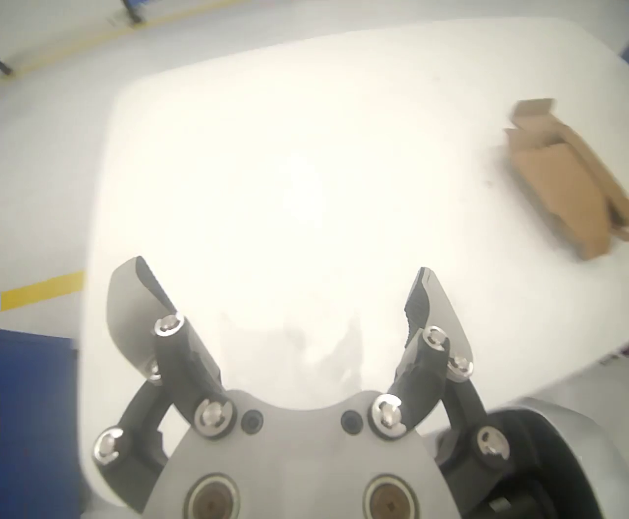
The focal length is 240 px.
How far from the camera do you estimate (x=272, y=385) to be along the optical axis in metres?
0.203

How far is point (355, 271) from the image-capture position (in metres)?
0.240

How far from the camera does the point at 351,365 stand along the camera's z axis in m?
0.206

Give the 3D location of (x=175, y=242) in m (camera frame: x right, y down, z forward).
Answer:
(-0.149, -0.019, 0.266)

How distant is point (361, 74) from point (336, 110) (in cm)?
9.5

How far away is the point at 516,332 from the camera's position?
208 mm

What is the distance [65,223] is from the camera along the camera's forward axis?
3.879 ft

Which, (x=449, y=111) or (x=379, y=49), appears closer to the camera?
(x=449, y=111)

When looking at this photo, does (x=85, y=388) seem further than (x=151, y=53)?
No

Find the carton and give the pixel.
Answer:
[565, 183]

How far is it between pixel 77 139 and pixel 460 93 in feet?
7.014

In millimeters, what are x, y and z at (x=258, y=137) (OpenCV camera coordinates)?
(-65, -170, 324)

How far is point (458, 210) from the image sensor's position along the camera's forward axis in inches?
10.26

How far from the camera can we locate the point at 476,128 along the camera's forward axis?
1.011ft

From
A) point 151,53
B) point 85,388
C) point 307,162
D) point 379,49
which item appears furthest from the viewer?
point 151,53

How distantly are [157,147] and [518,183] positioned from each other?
18.97 inches

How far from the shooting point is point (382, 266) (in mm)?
241

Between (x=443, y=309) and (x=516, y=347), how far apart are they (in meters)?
0.183
